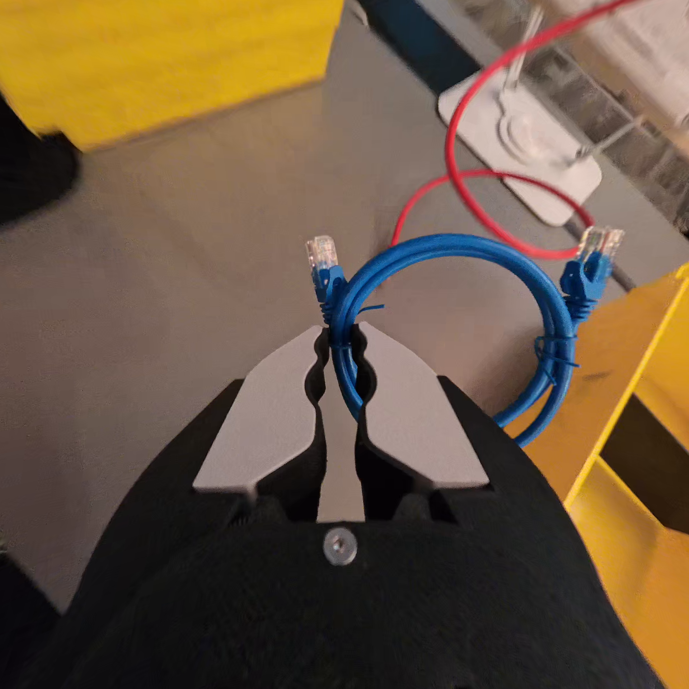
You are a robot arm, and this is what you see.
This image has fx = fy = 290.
Depth order question: does pixel (382,267) come after pixel (685,126) going away from the camera?
No.
the camera and pixel (480,405) less than 40 cm apart?
Yes.
Of pixel (581,449) and pixel (426,69), which lies nearer to the camera?
Pixel (581,449).
